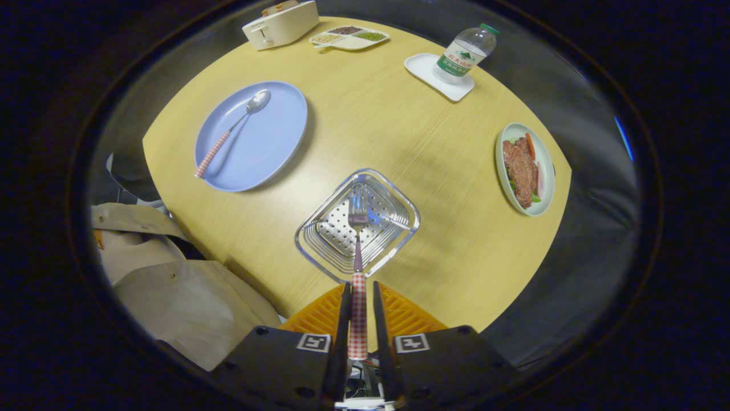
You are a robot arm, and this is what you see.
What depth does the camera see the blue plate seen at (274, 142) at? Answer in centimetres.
Looks like 24 cm.
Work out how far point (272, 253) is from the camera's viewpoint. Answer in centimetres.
I'd estimate 26 cm.
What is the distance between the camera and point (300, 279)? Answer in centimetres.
Point (300, 279) sits about 27 cm away.
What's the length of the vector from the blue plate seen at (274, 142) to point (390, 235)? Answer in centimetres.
It's about 24 cm.
